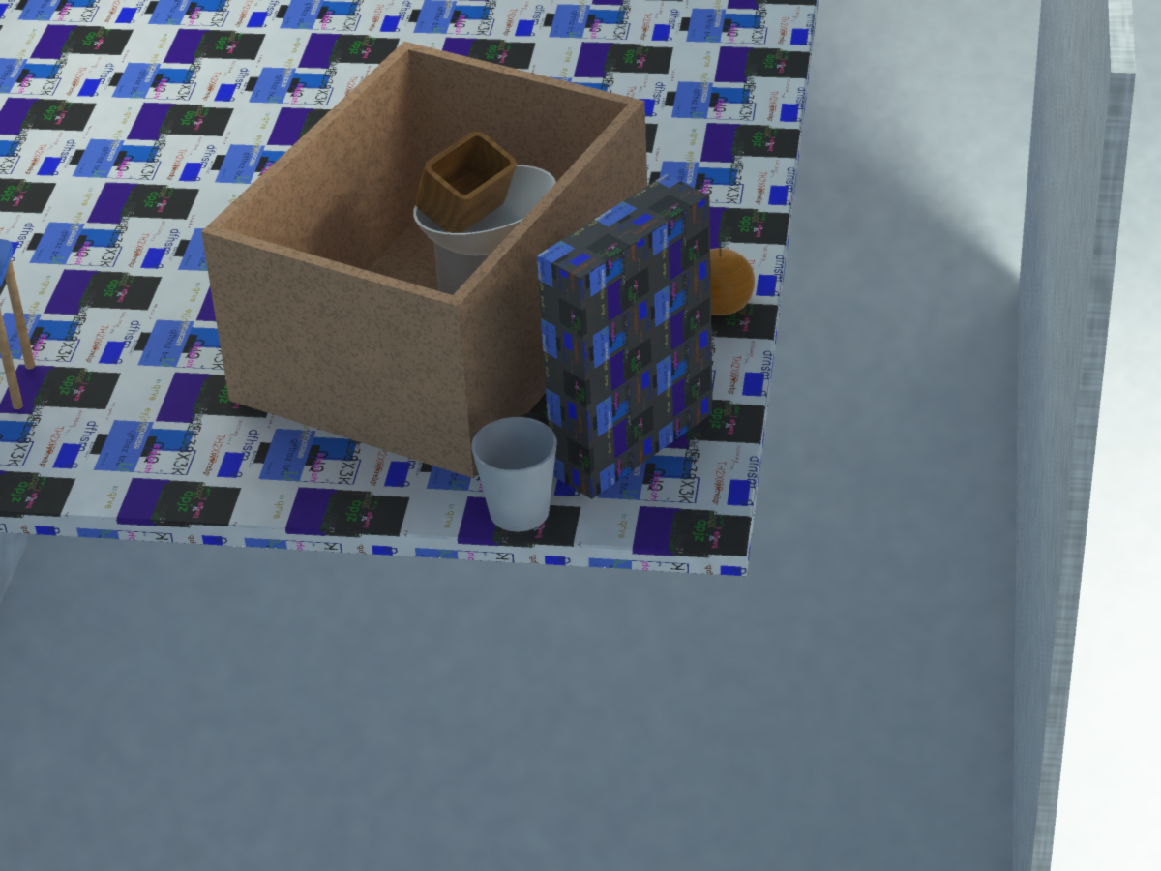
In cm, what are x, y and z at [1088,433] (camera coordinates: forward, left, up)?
(240.7, -46.6, 0.2)

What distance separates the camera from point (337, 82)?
3.275 meters

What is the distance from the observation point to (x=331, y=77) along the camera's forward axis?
10.774ft

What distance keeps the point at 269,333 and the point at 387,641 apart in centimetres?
102.4

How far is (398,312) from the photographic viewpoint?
2586 millimetres

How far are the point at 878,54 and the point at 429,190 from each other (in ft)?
7.041

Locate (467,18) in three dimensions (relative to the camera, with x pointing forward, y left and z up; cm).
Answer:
(337.9, 14.5, 53.6)

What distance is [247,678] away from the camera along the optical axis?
3599 mm

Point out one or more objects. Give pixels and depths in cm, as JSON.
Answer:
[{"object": "cup", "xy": [516, 470], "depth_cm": 255.0}]

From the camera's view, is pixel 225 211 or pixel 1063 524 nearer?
pixel 1063 524

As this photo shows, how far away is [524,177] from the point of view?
2.844 meters

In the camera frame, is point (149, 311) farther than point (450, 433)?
Yes

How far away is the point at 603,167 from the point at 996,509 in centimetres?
125.2

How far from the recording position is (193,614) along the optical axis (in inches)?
145.80

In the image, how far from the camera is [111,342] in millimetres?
2884

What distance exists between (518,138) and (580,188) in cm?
21.4

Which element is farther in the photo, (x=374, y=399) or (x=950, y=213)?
(x=950, y=213)

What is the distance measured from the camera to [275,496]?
2672mm
